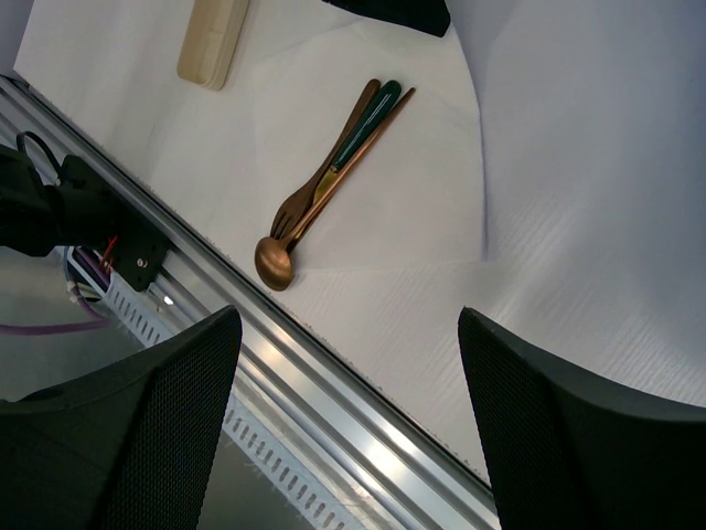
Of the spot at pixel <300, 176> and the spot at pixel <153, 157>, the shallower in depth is the spot at pixel <300, 176>.
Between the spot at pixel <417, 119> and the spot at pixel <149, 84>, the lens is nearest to the spot at pixel <417, 119>.
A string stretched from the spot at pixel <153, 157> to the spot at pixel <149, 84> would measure 79 mm.
